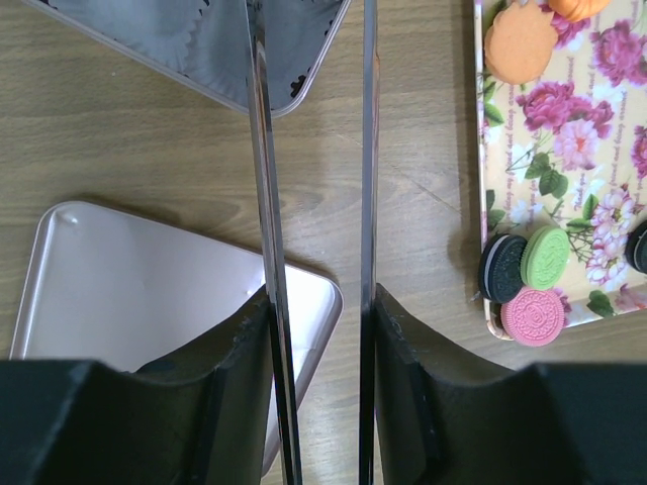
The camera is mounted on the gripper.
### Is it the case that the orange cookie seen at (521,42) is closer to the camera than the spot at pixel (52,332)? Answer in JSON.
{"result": true}

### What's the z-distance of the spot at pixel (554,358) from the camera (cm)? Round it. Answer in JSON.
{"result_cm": 32}

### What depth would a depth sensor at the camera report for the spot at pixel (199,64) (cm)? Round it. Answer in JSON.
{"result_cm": 20}

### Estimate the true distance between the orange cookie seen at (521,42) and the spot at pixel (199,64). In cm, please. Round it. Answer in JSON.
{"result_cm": 17}

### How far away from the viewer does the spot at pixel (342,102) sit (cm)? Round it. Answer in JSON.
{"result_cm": 23}

